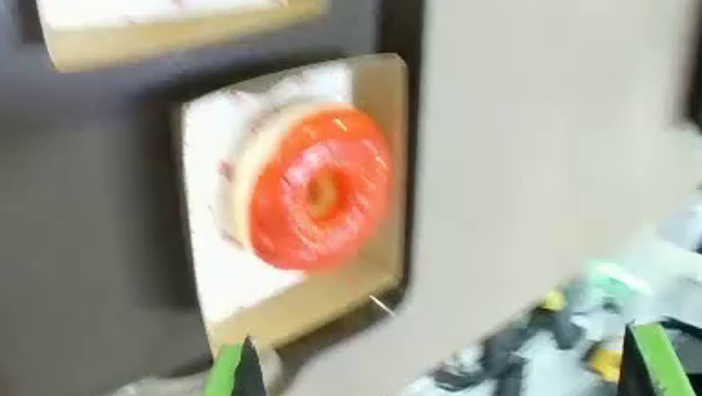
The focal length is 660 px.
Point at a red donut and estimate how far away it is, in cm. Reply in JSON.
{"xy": [314, 172], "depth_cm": 32.8}
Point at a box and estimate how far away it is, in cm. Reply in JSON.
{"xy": [294, 303], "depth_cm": 36.9}
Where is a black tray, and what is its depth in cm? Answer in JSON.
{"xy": [30, 176], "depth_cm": 25.5}
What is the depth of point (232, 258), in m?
0.336
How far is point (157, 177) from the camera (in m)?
0.304
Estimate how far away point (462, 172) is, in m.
0.481
